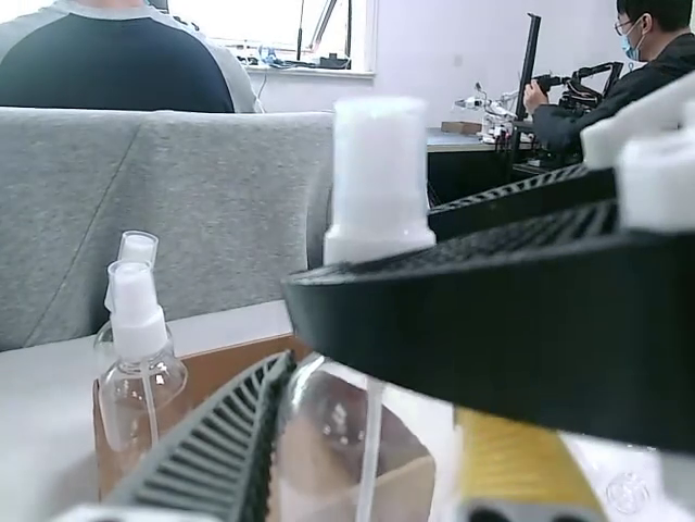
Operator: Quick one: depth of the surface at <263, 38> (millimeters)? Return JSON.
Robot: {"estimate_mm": 2480}
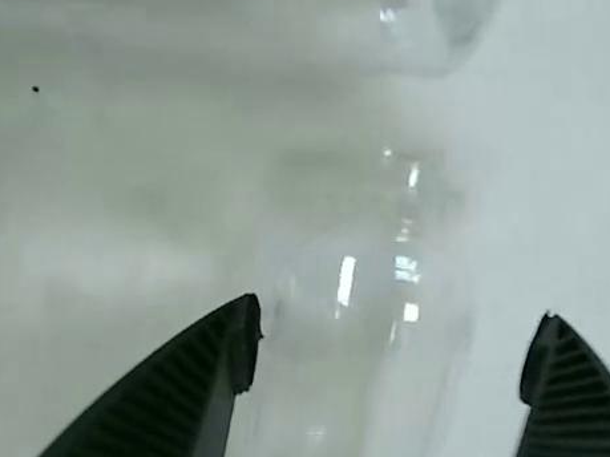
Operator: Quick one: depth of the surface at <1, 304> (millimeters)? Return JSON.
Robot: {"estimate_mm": 150}
